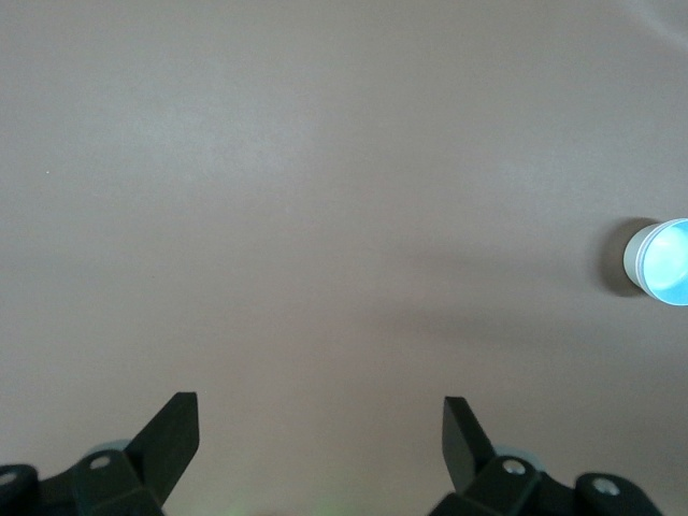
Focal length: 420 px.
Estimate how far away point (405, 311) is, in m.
0.628
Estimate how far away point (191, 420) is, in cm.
14.6
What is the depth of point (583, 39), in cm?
57.0
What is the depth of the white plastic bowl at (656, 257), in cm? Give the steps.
Actual span ~ 10.4 cm
Opposite edges: (655, 224), (655, 298)
Span in the image = 298 - 224 = 74 px
Depth = focal length * actual span / span in the image = 420 * 10.4 / 74 = 59.0 cm
